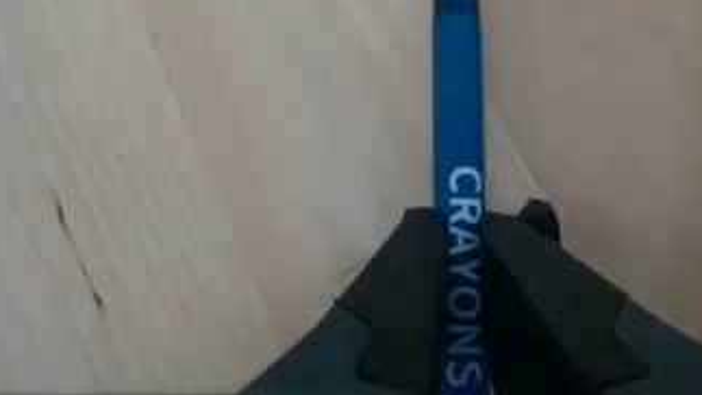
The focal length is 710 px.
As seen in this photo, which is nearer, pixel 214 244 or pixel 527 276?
pixel 527 276

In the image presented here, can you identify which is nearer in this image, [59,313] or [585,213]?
[585,213]

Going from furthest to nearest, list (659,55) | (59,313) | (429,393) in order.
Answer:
(59,313) > (659,55) > (429,393)

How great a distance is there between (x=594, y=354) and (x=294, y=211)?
0.052 m

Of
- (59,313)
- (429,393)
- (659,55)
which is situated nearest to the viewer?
(429,393)

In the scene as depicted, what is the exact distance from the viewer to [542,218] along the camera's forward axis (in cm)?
9.2

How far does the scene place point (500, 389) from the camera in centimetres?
9.3

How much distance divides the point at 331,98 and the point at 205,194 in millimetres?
24

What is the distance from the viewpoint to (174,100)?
0.362 feet

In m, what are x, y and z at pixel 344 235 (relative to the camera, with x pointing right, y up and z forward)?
(-0.001, -0.005, 0.103)

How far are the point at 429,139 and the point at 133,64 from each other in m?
0.049

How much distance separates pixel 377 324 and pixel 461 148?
31mm

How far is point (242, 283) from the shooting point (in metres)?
0.106

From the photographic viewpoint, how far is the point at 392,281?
80 millimetres

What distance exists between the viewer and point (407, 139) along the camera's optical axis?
0.101m

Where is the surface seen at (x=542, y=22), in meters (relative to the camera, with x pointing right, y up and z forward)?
(0.027, 0.024, 0.095)

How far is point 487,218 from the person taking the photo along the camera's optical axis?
0.323 feet

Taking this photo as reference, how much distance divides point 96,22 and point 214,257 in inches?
1.69

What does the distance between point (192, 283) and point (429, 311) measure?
47 mm

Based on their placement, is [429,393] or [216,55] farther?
[216,55]

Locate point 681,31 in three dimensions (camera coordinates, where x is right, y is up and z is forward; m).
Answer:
(0.045, 0.022, 0.090)

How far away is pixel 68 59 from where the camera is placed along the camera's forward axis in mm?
115

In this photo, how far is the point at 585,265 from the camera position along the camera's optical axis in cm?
8.5
